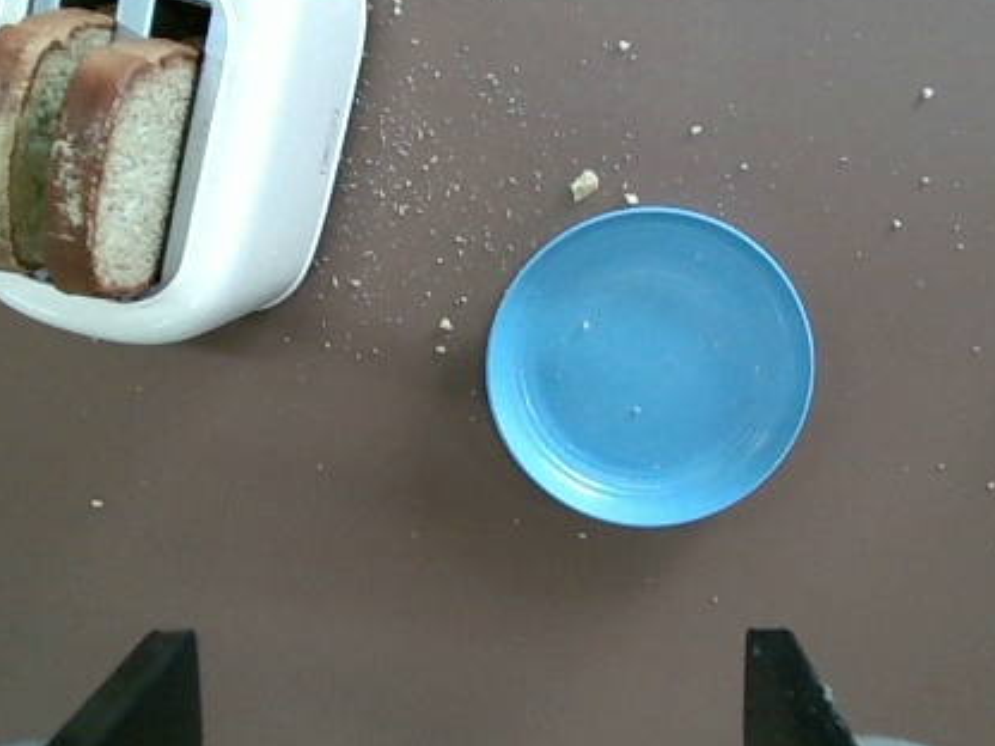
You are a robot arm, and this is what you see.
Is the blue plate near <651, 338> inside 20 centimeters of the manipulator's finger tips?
no
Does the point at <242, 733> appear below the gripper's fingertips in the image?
Yes.
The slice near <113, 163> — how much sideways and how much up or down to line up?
The offset is 14.9 centimeters left and 9.7 centimeters up.
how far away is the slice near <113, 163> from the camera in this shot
I'd say 34.8 centimeters.
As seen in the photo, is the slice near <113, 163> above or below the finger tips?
The slice near <113, 163> appears above the finger tips in the photo.
